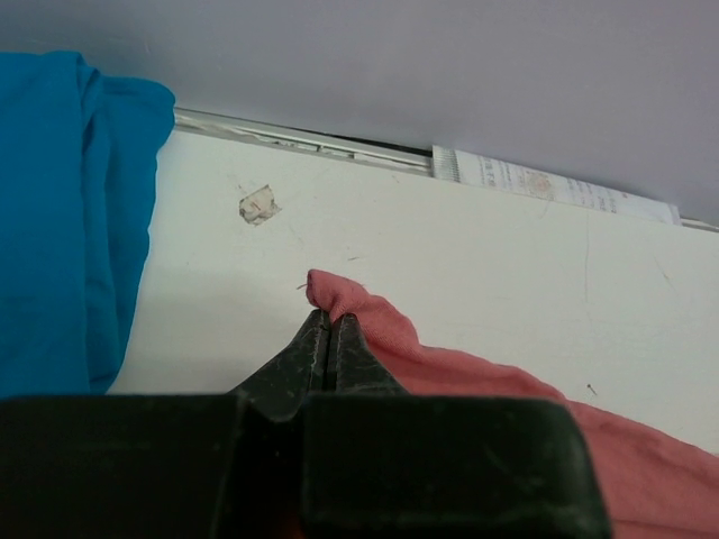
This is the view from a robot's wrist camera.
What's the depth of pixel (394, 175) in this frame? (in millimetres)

338 millimetres

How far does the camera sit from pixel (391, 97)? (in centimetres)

33.6 centimetres

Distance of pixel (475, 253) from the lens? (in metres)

0.334 metres

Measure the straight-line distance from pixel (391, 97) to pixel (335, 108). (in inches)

1.7 inches

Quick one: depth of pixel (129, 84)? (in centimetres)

25.8 centimetres

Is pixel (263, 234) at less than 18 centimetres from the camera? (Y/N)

N

